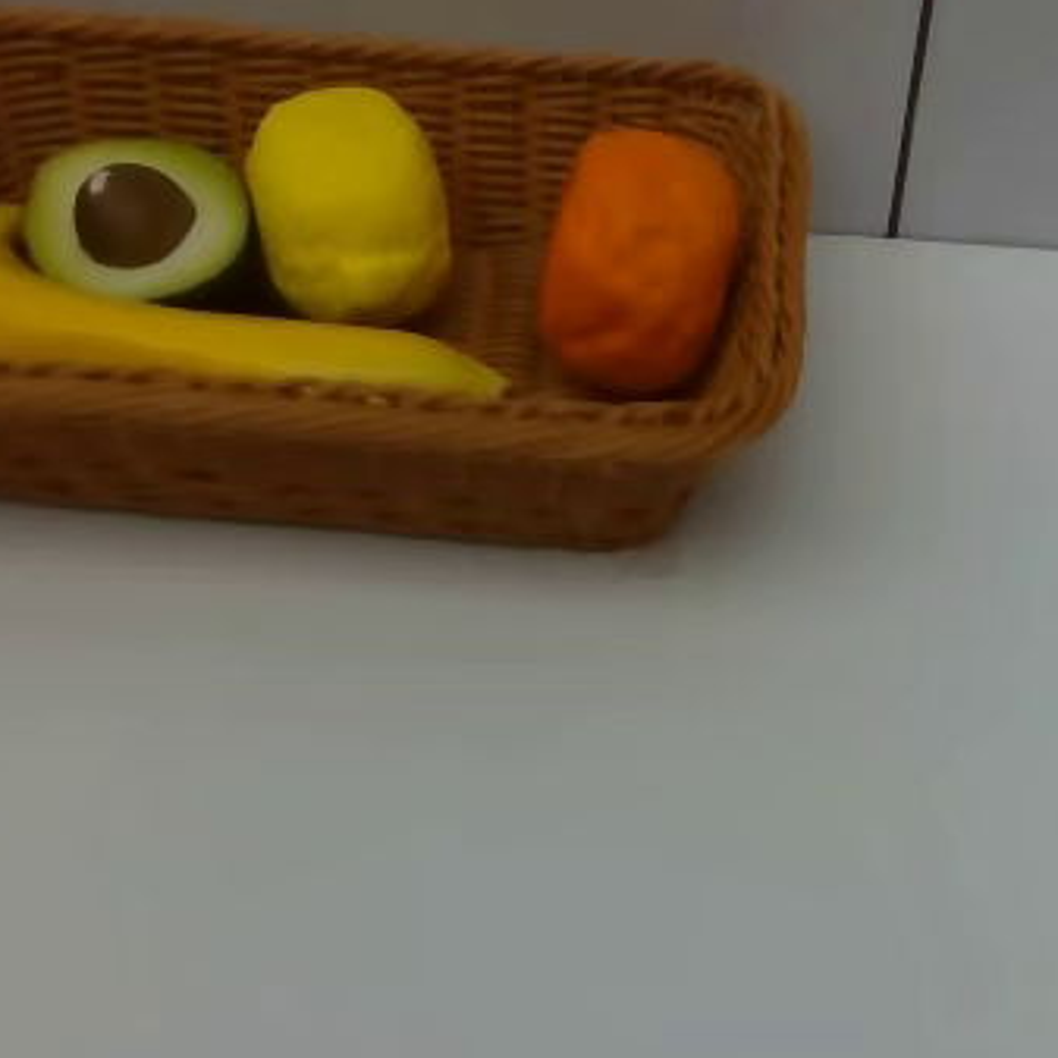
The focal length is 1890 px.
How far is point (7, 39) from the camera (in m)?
0.609
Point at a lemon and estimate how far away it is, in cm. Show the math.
Location: (343, 171)
Edges: (322, 92), (379, 320)
Size in pixels = sqrt((379 - 322)^2 + (320 - 92)^2) = 235 px
Actual size ≈ 7.1 cm
Depth = focal length * actual size / size in pixels = 1890 * 7.1 / 235 = 57.1 cm
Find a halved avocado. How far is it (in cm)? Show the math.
Location: (136, 218)
Edges: (23, 221), (249, 221)
Size in pixels = 249 - 23 = 226 px
Actual size ≈ 6.9 cm
Depth = focal length * actual size / size in pixels = 1890 * 6.9 / 226 = 57.7 cm
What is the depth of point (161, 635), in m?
0.528
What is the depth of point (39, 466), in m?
0.534
